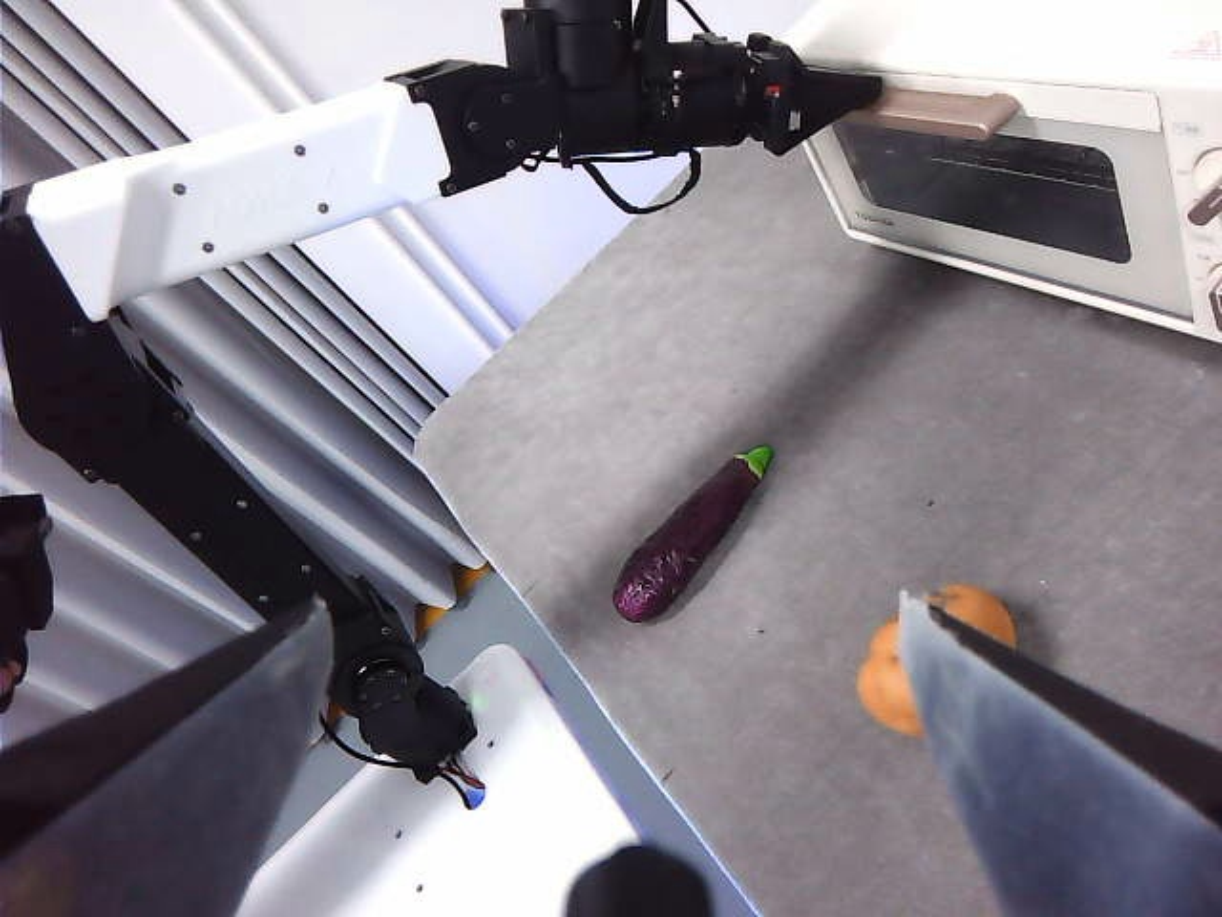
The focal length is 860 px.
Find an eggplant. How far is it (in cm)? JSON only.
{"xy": [688, 537], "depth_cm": 62.2}
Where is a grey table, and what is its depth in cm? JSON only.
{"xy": [804, 363], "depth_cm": 70.6}
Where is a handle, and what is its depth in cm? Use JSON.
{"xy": [940, 115], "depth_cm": 49.4}
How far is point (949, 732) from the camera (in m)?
0.118
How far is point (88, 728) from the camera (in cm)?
8.8
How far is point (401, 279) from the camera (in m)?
1.471
